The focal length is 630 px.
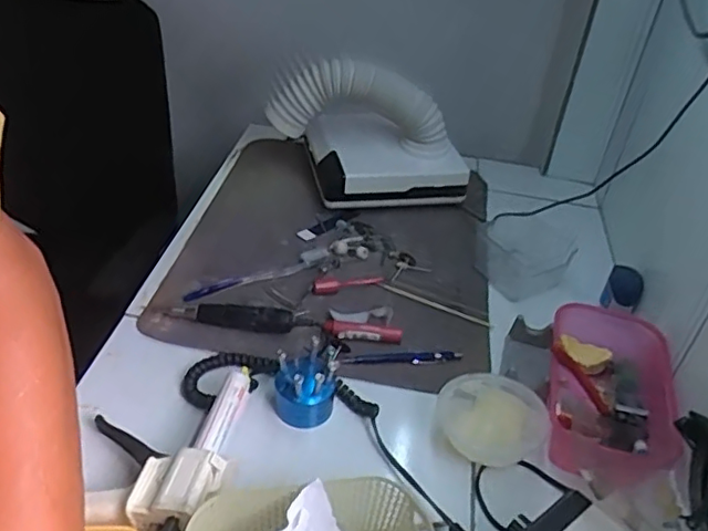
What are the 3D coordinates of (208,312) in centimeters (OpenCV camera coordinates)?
(-16.3, 5.3, 70.8)

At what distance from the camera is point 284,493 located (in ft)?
1.539

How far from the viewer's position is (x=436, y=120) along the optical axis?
2.815 feet

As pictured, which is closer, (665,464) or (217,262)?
(665,464)

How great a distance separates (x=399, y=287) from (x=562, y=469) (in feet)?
0.925

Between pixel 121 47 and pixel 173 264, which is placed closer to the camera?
pixel 173 264

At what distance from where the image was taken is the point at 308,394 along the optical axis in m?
0.606

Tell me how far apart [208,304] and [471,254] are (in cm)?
33.2

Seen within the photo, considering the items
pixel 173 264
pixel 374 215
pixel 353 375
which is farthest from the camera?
pixel 374 215

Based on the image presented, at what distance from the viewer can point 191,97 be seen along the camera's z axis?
148.3cm

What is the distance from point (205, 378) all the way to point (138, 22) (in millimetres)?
826

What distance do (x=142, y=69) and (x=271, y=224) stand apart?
0.567m

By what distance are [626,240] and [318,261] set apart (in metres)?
0.480

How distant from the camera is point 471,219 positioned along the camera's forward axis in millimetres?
860

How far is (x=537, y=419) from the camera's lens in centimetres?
59.9

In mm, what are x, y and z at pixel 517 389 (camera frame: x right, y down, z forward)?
(160, 122, 624)

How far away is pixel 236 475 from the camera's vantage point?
0.543 m

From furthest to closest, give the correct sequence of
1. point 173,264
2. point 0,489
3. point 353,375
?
1. point 173,264
2. point 353,375
3. point 0,489

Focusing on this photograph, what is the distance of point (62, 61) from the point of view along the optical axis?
1.264 metres

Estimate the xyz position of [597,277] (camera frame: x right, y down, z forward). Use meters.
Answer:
(0.298, 0.014, 0.776)

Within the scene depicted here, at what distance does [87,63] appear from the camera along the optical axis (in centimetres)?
125.4

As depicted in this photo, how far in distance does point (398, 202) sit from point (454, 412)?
13.98 inches

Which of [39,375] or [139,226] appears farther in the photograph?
[139,226]
